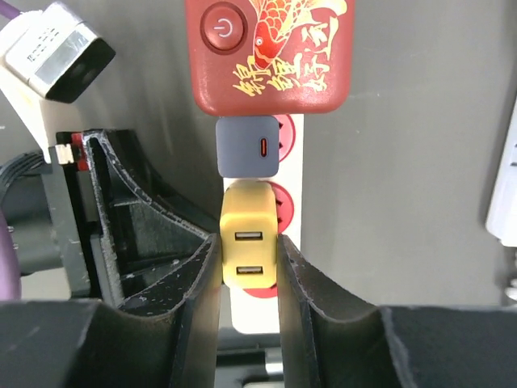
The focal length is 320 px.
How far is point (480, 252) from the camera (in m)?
0.247
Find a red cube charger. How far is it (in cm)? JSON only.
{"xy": [268, 56], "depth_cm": 10.2}
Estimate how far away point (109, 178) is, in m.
0.158
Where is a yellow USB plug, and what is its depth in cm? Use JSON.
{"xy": [248, 224], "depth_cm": 13.1}
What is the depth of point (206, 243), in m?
0.127
